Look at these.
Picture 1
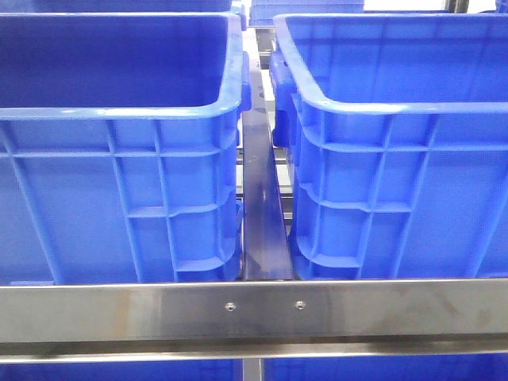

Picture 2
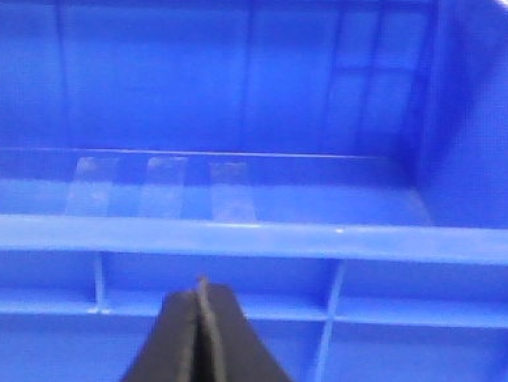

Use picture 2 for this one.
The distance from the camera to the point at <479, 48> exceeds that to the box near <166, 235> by 224 mm.
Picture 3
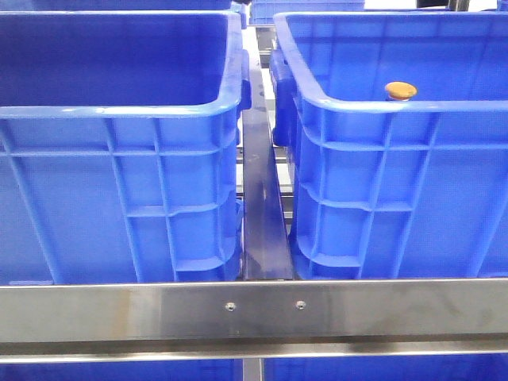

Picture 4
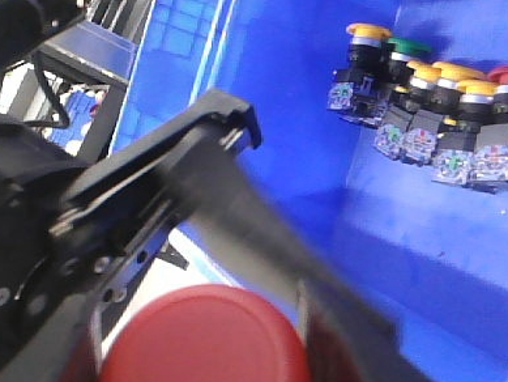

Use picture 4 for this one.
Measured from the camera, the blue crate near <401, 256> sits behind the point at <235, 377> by 386 mm.
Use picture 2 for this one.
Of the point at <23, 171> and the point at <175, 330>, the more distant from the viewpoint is the point at <23, 171>.
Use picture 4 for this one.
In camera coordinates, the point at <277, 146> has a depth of 560 mm.
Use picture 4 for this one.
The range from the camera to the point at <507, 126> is 376 mm.
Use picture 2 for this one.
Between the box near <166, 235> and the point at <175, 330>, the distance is 71 mm.
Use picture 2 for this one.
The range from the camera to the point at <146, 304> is 179 mm.
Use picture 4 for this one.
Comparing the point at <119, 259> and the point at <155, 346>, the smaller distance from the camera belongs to the point at <155, 346>.
